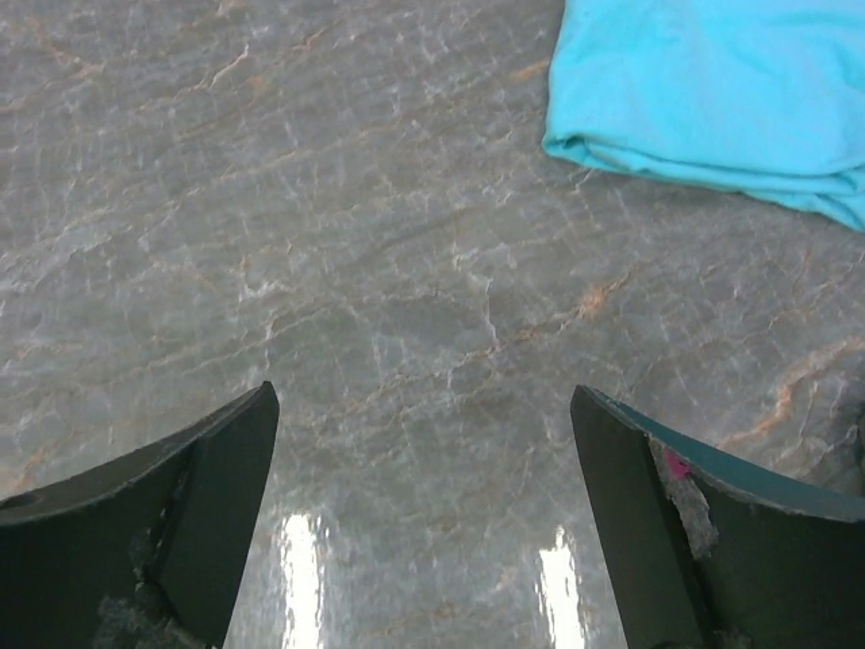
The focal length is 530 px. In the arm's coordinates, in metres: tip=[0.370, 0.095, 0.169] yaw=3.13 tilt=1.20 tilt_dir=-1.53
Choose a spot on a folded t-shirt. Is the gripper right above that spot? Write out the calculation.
Folded t-shirt: pixel (730, 81)
Spot straight below the gripper: (459, 452)
Offset right in the picture ≈ 0.173 m
Offset up in the picture ≈ 0.215 m
Picture right, in the arm's axes = (cos(yaw), sin(yaw)) = (cos(3.13), sin(3.13)) = (-1.000, 0.012)
Picture up, in the arm's axes = (-sin(yaw), cos(yaw)) = (-0.012, -1.000)
Move = offset right * picture right + offset up * picture up = 0.173 * (-1.000, 0.012) + 0.215 * (-0.012, -1.000) = (-0.176, -0.213) m
New position = tip + move = (0.370, 0.095) + (-0.176, -0.213) = (0.194, -0.118) m
Distance to move = sqrt((-0.176)^2 + (-0.213)^2) = 0.276 m
Lined up (within 0.02 m)? 0.276 >= 0.02, so no
